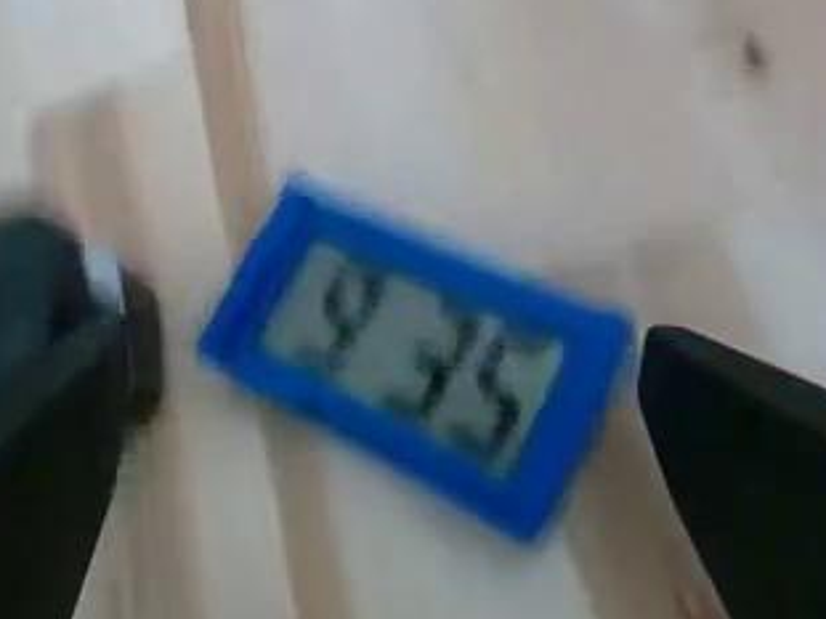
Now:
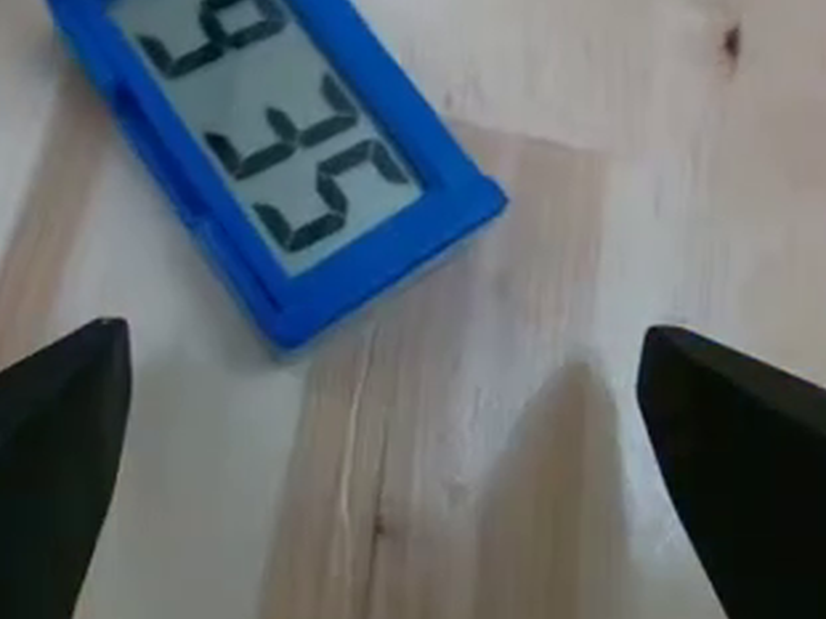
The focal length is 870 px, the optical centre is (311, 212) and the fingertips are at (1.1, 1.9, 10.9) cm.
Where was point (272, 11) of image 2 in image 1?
[370, 280]
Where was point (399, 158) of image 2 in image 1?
[529, 332]
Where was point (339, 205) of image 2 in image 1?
[506, 398]
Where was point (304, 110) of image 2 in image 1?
[438, 337]
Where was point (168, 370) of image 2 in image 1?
[459, 599]
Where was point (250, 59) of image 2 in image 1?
[379, 323]
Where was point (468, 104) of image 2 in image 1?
[566, 249]
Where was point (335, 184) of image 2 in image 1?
[496, 382]
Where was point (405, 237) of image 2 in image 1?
[572, 395]
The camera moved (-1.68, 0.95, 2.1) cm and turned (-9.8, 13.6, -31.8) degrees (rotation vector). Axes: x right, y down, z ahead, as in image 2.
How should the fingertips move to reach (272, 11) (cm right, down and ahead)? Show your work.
Same point in image 1: (370, 280)
Lens distortion: small
Without the rotation = (370, 280) rotated by (9.8, -13.6, 31.8) degrees = (167, 102)
Parallax in x = 167 - 272 = -105 px
Pixels from centre = 167 - 311 = -144 px
Depth = (focal length · move right - pixels from centre · move ahead) / parallax = (870 · (-1.68) - (-144) · 2.1) / (-105) = (-1461.6 - (-302.4)) / (-105) = -1159.2 / (-105) = 11.0 cm
Right of the camera = (x - centre x) · depth / focal length = (272 - 311) · 11.0 / 870 = -0.5 cm
Down from the camera = (y - centre y) · depth / focal length = (11 - 212) · 11.0 / 870 = -2.5 cm
From the fingertips = (right, down, depth) - fingertips = (-0.5, -2.5, 11.0) - (1.1, 1.9, 10.9) = (-1.6, -4.4, 0.1) cm
Is that point where the fingertips would close? no
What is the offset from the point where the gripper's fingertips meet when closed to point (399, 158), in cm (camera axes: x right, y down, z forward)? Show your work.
Same point in image 1: (529, 332)
Lens distortion: small
Without the rotation = (529, 332) rotated by (9.8, -13.6, 31.8) degrees = (274, 226)
Parallax in x = 274 - 399 = -125 px
Pixels from centre = 274 - 311 = -37 px
Depth = (focal length · move right - pixels from centre · move ahead) / parallax = (870 · (-1.68) - (-37) · 2.1) / (-125) = (-1461.6 - (-77.7)) / (-125) = -1383.9 / (-125) = 11.1 cm
Right of the camera = (x - centre x) · depth / focal length = (399 - 311) · 11.1 / 870 = 1.1 cm
Down from the camera = (y - centre y) · depth / focal length = (158 - 212) · 11.1 / 870 = -0.7 cm
From the fingertips = (right, down, depth) - fingertips = (1.1, -0.7, 11.1) - (1.1, 1.9, 10.9) = (0.0, -2.6, 0.2) cm
Is that point where the fingertips would close? no
